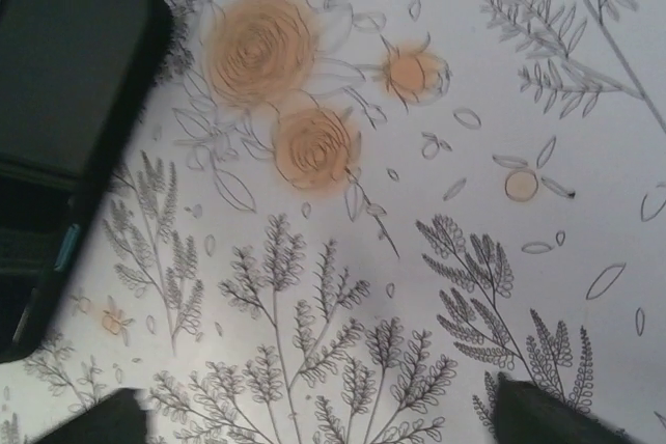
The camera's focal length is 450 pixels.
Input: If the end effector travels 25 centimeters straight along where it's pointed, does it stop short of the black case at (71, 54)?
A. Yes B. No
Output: B
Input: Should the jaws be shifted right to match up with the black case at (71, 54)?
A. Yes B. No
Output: B
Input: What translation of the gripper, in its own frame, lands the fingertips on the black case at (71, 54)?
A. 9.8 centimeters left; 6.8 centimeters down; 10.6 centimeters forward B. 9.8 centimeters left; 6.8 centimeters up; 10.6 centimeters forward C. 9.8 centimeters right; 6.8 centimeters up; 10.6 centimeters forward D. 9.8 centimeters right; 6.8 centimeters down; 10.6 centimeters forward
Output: B
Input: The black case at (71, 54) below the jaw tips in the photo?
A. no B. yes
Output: A
